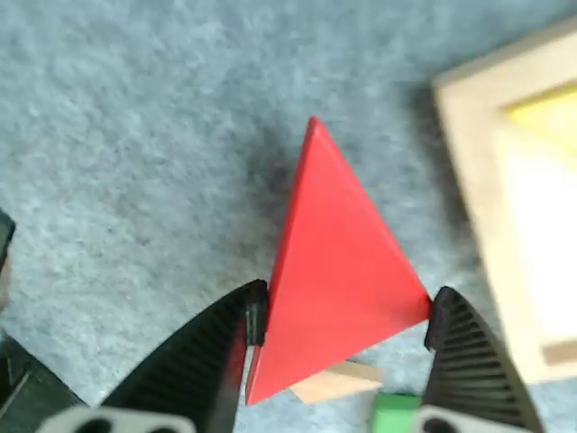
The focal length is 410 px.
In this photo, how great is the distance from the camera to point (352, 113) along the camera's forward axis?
99 mm

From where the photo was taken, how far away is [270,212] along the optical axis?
0.12m

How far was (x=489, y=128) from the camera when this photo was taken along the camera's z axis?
0.297 feet

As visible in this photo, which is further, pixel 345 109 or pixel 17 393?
pixel 17 393

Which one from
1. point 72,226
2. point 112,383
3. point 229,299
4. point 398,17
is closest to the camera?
point 398,17

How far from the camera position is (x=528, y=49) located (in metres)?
0.08

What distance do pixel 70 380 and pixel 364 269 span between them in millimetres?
154

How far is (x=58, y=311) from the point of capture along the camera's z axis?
6.07 inches

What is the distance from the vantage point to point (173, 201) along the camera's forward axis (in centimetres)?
11.9

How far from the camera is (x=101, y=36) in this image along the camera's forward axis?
92mm

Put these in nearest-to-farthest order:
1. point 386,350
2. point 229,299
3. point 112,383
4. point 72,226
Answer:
point 229,299, point 72,226, point 386,350, point 112,383

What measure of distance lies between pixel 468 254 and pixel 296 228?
6.2cm

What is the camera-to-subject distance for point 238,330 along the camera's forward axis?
3.98 inches

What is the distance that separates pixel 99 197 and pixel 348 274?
7.6 centimetres

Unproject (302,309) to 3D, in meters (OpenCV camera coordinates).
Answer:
(0.001, 0.025, 0.108)

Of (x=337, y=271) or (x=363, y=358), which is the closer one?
(x=337, y=271)

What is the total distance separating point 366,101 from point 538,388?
0.14 m

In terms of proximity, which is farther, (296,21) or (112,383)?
(112,383)

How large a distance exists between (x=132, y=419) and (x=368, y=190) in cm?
7.6

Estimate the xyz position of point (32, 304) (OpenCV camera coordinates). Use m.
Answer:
(-0.100, 0.033, 0.153)

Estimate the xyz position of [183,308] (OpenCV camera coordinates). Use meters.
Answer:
(-0.042, 0.033, 0.149)

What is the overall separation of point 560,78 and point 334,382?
4.82 inches

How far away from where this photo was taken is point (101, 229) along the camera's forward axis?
0.419ft
